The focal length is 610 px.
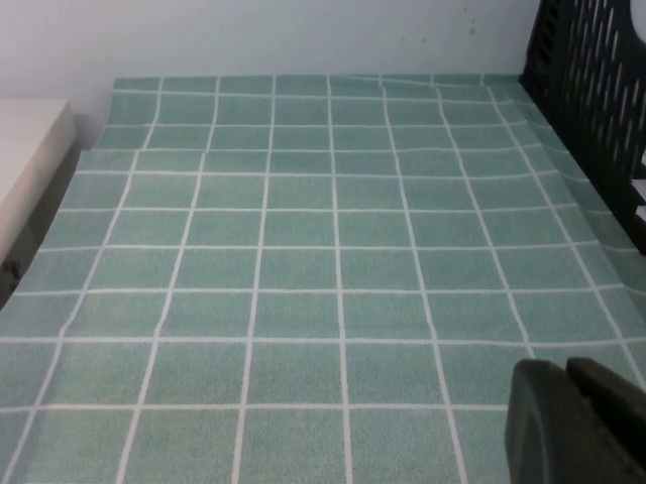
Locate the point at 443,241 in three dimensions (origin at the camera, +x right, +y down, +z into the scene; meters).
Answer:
(0.076, -0.004, 0.393)

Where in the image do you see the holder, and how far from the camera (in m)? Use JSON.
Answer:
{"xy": [606, 100], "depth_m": 0.430}

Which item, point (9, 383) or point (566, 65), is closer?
point (9, 383)

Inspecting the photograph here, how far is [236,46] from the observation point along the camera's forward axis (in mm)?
547

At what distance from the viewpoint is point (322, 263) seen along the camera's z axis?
1.231 feet

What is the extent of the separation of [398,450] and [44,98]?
0.460m

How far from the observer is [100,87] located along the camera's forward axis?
1.835ft

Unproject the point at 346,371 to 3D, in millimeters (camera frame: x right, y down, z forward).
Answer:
(11, 63, 312)

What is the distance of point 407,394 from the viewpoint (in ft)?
0.992

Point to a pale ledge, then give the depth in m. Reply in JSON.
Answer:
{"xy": [31, 152], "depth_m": 0.466}

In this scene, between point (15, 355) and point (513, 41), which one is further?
point (513, 41)

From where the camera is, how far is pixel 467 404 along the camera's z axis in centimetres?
29.8

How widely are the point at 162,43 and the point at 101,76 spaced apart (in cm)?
6.4

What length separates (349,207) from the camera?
16.55 inches

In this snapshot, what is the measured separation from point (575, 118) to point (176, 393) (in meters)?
0.359

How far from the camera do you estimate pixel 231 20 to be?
0.532 meters

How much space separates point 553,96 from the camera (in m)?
0.512

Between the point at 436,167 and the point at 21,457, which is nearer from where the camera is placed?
the point at 21,457

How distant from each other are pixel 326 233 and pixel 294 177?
0.226 feet
